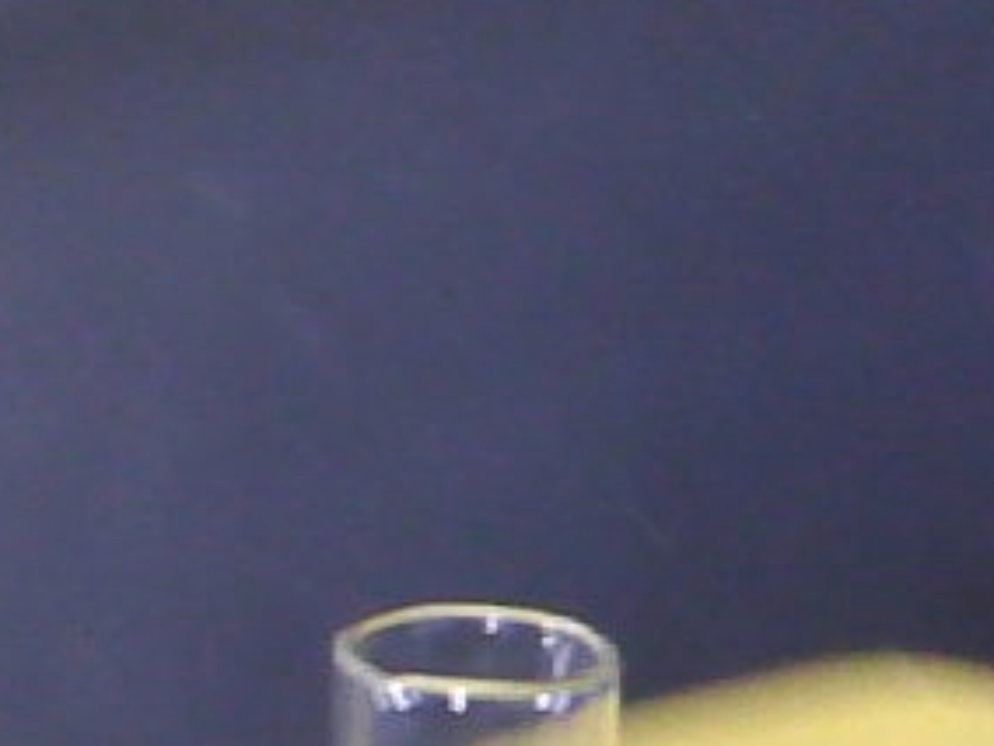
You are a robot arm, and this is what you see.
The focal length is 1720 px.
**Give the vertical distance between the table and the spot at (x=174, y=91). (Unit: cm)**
approximately 0 cm

